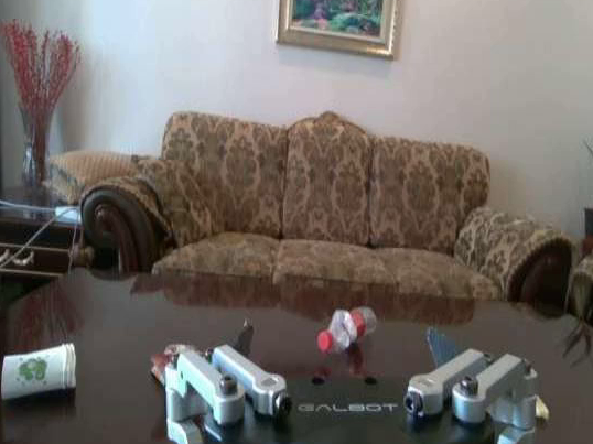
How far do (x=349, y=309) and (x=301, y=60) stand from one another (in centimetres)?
174.0

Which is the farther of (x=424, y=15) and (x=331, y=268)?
(x=424, y=15)

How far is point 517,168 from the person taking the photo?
2.513 meters

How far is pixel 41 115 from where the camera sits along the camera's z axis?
7.597 feet

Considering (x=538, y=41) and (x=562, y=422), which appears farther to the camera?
(x=538, y=41)

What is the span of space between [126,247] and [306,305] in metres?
0.976

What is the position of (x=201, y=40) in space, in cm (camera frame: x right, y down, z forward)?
(-63.7, -91.8, 244.9)

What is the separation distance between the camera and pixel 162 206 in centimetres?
176.7

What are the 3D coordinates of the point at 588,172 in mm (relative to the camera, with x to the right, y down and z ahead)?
(2157, -275, 2510)

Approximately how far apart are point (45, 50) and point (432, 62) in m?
2.551

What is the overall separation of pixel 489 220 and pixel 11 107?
3082 mm

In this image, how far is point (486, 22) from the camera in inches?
95.35

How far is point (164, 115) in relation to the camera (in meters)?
2.493

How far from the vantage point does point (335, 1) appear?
7.908ft

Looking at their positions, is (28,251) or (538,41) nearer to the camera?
(28,251)

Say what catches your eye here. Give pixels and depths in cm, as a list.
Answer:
- red-capped bottle (343, 329): 84.6 cm
- cup (39, 370): 62.9 cm

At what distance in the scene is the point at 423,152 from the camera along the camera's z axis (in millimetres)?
2225

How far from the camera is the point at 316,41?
8.039 feet
